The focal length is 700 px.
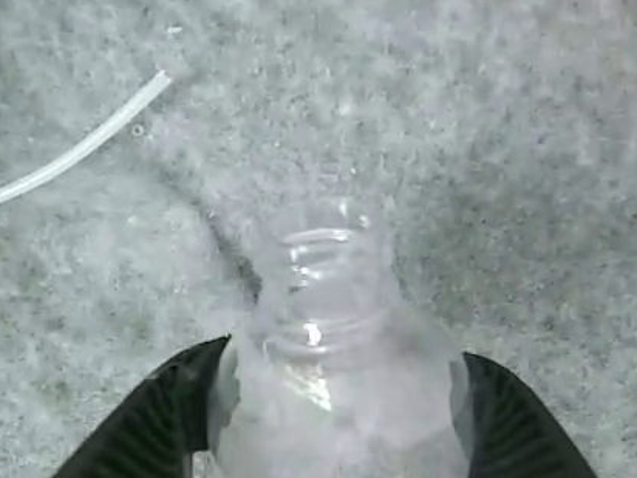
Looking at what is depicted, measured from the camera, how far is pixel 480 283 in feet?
0.561

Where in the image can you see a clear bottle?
(331,418)

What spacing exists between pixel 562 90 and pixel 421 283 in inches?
2.21

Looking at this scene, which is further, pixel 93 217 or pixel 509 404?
pixel 93 217

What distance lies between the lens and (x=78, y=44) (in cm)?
16.0

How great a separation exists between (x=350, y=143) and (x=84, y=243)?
2.66 inches

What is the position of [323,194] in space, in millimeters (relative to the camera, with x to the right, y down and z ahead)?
(1, -11, 166)

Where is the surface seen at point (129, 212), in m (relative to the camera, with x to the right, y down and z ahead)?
(-0.044, -0.006, 0.167)

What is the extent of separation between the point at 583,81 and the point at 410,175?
0.045 meters

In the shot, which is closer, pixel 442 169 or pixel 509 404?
pixel 509 404

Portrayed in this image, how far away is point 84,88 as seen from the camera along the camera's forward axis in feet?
0.532

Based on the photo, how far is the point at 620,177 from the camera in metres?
0.164

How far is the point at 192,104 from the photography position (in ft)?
0.533

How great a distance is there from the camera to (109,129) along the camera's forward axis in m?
0.163

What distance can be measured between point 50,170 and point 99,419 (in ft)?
0.209

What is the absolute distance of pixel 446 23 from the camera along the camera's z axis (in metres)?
0.157

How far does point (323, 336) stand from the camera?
0.121 meters

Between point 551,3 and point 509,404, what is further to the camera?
point 551,3
